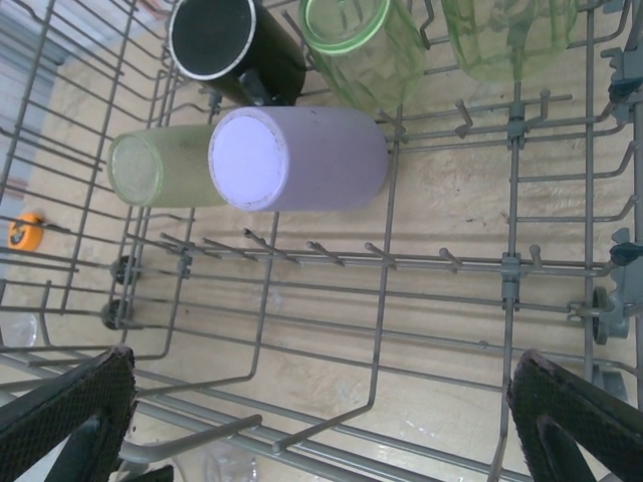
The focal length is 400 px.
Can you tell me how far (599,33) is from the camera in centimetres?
30.4

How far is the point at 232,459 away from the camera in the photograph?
365 mm

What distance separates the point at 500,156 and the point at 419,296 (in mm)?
131

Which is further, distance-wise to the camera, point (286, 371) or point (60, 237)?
point (60, 237)

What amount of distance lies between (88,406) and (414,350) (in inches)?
10.66

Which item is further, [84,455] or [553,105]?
[553,105]

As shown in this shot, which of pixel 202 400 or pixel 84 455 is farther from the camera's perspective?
pixel 202 400

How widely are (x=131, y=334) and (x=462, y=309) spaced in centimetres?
37.6

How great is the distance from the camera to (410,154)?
354 mm

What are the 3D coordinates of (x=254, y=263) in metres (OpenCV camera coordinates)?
(-0.066, 0.026, 0.406)

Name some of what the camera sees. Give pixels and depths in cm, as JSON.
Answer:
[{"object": "lavender cup", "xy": [301, 159], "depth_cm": 22.8}, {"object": "black mug", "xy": [227, 45], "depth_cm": 29.8}]

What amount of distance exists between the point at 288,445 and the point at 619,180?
0.915 ft

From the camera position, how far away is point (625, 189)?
27.2 cm

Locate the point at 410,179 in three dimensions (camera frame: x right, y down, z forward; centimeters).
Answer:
(8.0, -5.2, 34.8)

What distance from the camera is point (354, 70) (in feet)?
0.90

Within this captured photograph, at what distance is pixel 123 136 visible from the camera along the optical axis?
304mm

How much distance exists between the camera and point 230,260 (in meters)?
0.42

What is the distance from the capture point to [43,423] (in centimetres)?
6.5
